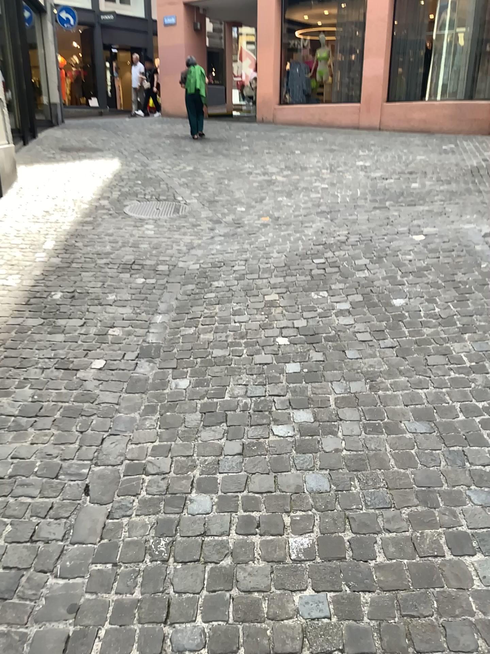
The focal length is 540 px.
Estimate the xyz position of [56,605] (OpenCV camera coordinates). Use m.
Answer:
(-0.57, 0.87, 1.65)

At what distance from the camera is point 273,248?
4.47m

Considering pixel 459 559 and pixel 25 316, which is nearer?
pixel 459 559

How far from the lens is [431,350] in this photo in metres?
2.87

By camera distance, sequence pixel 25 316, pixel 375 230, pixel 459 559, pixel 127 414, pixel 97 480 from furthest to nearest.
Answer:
1. pixel 375 230
2. pixel 25 316
3. pixel 127 414
4. pixel 97 480
5. pixel 459 559

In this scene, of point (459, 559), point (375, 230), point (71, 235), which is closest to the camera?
point (459, 559)

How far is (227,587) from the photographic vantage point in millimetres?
1670

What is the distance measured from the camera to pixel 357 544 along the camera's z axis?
1.78m

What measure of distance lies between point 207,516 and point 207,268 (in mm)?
2508

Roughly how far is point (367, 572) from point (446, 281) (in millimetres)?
2406

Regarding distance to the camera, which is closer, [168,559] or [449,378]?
[168,559]

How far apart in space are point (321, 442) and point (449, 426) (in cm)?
55

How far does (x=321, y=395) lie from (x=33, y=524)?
133cm

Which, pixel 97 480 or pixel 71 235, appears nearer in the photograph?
pixel 97 480

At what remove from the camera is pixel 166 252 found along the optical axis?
178 inches

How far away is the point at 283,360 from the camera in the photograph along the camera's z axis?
2.89m

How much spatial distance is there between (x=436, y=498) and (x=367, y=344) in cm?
115

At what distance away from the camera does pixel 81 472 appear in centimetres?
217

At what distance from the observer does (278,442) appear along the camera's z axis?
7.48 ft

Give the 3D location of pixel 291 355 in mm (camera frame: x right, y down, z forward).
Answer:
(254, 191, 2939)

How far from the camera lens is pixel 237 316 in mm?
3416

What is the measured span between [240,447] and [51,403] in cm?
97

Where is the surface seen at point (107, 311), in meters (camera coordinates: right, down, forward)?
(-0.89, -0.05, 3.54)
